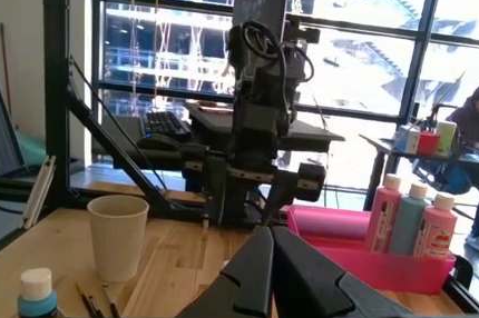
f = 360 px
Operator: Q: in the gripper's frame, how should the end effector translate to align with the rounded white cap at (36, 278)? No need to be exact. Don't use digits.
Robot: left eight inches, then down six inches
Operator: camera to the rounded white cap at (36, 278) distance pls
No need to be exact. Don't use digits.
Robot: thirteen inches
